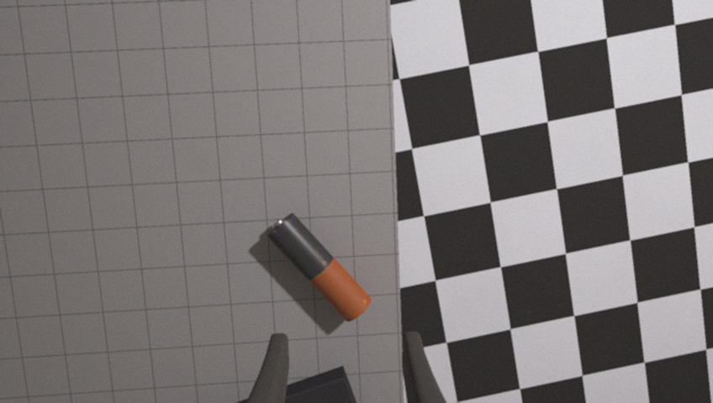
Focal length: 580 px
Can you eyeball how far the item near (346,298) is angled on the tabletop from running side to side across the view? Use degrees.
Around 49°

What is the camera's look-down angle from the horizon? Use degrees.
Around 80°

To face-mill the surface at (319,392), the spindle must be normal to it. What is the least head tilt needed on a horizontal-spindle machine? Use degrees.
Around 89°

